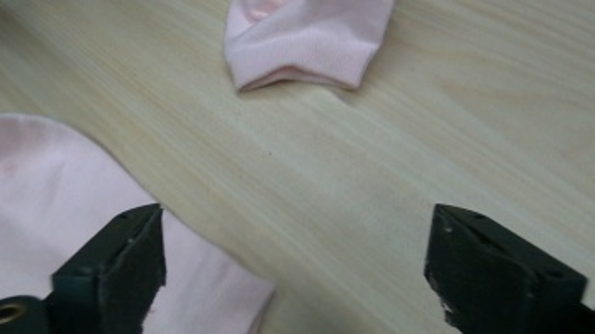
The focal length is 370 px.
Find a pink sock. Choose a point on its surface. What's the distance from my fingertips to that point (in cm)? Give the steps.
Where the fingertips would meet: pixel (293, 224), depth: about 11.2 cm
Pink sock: pixel (295, 39), depth: about 17.7 cm
Ahead = object depth - fingertip depth = 17.7 - 11.2 = 6.5 cm
Right of the fingertips: about 0.7 cm
Down from the fingertips: about -8.5 cm
Straight-line distance = sqrt(ahead^2 + right^2 + down^2) = sqrt(6.5^2 + 0.7^2 + (-8.5)^2) = 10.7 cm
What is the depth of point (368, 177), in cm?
16.2
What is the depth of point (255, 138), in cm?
17.6
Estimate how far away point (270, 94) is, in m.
0.183
